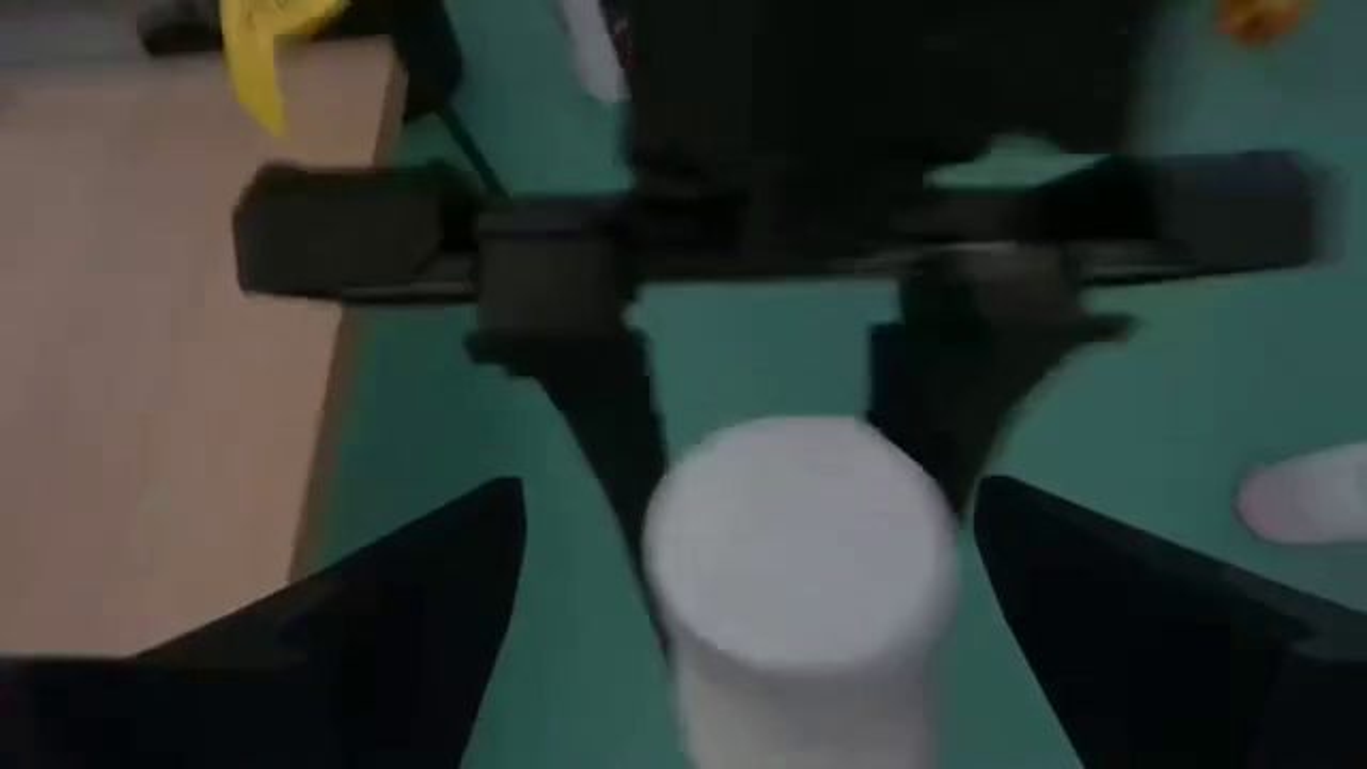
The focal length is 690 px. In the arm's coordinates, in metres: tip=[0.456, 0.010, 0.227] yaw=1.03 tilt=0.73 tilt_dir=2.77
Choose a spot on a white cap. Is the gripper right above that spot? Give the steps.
White cap: at (1303, 494)
Going straight down, the gripper lands at: (753, 512)
Gap right in the image ≈ 0.207 m
Gap up in the image ≈ 0.037 m
Image right, in the arm's axes = (cos(yaw), sin(yaw)) = (cos(1.03), sin(1.03)) = (0.515, 0.857)
Image up, in the arm's axes = (-sin(yaw), cos(yaw)) = (-0.857, 0.515)
Move = gap right × image right + gap up × image up = 0.207 × (0.515, 0.857) + 0.037 × (-0.857, 0.515) = (0.075, 0.196) m
New position = tip + move = (0.456, 0.010) + (0.075, 0.196) = (0.531, 0.206) m
Distance to move = √(0.075² + 0.196²) = 0.210 m
Lined up (within 0.02 m)? 0.210 ≥ 0.02, so no
